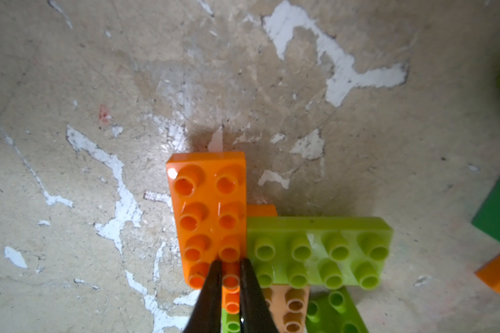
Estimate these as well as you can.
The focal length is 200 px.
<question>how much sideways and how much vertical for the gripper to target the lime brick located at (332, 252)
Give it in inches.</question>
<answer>Right by 1.8 inches; up by 0.5 inches.</answer>
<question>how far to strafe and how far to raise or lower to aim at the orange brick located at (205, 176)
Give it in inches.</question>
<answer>Left by 0.4 inches; up by 1.8 inches.</answer>
